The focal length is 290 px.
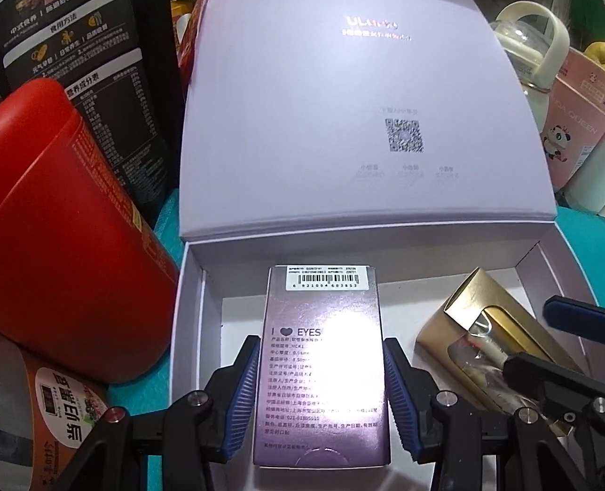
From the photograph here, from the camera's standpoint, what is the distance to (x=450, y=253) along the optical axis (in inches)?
5.92

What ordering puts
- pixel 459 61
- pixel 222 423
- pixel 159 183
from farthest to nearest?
1. pixel 159 183
2. pixel 459 61
3. pixel 222 423

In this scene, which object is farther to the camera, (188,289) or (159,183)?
(159,183)

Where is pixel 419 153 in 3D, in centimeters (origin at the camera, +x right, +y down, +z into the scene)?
(5.8, -4.7, 13.2)

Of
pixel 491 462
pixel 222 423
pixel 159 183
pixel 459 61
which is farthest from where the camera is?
pixel 159 183

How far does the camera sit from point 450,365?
0.418ft

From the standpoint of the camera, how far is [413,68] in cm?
13.7

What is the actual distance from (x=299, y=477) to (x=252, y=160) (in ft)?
0.511

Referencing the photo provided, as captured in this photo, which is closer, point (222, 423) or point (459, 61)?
point (222, 423)

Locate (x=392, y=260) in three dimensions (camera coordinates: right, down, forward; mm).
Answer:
(49, 8, 151)

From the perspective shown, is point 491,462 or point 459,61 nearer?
point 491,462

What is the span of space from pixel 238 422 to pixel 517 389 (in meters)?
0.112

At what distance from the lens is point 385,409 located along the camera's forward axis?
0.090 metres

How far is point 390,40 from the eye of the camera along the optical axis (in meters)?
0.140

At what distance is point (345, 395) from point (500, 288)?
0.094 metres

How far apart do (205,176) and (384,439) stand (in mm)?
134

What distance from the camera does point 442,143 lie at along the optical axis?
0.436 feet

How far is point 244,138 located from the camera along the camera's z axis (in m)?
0.131

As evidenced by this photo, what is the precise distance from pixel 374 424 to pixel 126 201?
0.146m

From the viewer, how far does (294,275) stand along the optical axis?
0.423 ft

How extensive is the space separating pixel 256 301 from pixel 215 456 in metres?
0.109

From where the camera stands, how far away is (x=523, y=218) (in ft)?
0.436

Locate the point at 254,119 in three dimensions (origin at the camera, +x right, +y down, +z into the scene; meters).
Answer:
(-0.024, -0.062, 0.132)
